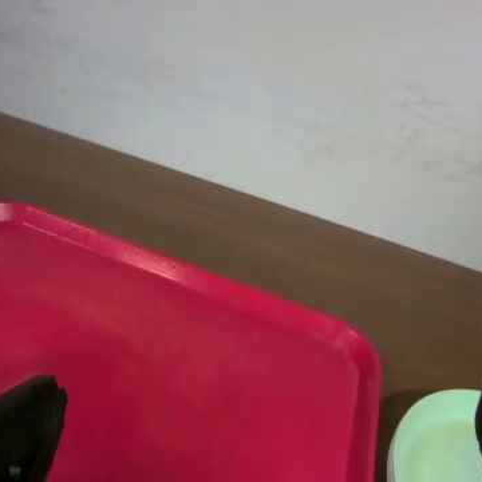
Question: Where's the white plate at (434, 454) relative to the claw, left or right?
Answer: right

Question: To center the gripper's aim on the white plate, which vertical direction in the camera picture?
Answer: down

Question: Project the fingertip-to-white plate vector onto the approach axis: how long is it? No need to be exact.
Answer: around 14 cm

